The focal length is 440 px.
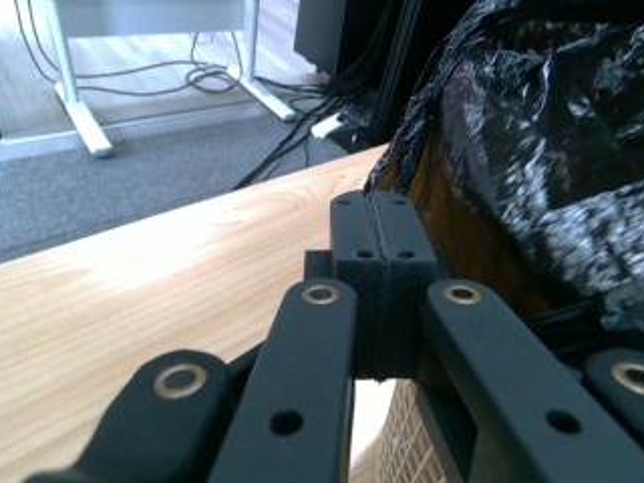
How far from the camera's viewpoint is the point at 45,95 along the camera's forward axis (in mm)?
1686

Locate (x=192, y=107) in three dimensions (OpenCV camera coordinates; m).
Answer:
(-0.532, -0.551, 1.818)

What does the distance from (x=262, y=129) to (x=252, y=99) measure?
0.244 meters

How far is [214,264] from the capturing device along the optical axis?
0.396 metres

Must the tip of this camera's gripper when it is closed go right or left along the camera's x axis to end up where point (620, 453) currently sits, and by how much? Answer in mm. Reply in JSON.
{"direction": "right", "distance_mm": 24}

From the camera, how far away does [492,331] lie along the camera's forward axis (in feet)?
0.221

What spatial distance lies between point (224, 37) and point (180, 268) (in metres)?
2.367

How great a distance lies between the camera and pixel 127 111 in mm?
1716

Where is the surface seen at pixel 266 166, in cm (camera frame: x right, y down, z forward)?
(-20.2, -27.8, 162.3)

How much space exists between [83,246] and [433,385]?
1.251ft

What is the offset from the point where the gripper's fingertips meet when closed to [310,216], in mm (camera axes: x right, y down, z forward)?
(-21, -22, 361)

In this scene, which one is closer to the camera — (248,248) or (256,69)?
(248,248)

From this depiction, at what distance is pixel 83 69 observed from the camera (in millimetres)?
1900

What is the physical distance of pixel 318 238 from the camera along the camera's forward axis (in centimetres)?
44.4

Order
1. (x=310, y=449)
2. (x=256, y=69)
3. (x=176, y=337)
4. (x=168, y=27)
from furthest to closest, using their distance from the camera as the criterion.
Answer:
1. (x=256, y=69)
2. (x=168, y=27)
3. (x=176, y=337)
4. (x=310, y=449)

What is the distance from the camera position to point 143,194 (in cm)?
139.2

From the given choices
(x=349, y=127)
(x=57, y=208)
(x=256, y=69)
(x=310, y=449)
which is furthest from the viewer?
(x=256, y=69)

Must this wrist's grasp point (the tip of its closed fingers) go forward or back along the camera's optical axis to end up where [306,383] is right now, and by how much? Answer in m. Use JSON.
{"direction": "back", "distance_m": 0.048}

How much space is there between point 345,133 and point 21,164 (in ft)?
3.831

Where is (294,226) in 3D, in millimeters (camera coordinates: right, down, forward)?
(-27, -16, 452)

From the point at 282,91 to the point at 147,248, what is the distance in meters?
1.845

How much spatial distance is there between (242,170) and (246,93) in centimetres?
59.4

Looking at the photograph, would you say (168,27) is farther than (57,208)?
Yes

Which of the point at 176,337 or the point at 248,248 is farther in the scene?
the point at 248,248

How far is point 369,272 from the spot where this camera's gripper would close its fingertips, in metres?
0.023

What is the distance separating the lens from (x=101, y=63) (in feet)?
6.460

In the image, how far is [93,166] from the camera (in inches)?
56.89
